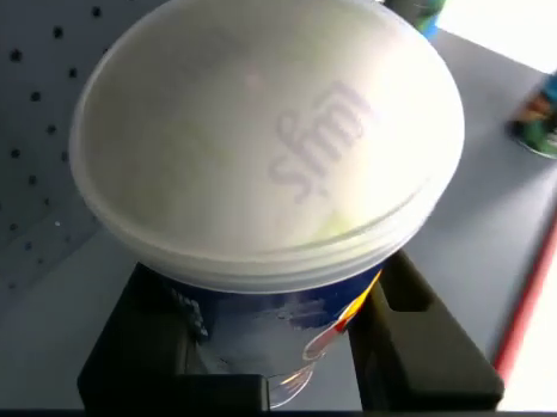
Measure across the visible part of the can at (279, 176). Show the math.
Real span ≈ 6.4 cm
Opposite edges: (107, 53), (389, 255)
Span in the image = sqrt((389 - 107)^2 + (255 - 53)^2) = 347 px
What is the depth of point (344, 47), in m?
0.071
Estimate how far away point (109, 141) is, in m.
0.070
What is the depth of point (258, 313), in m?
0.071
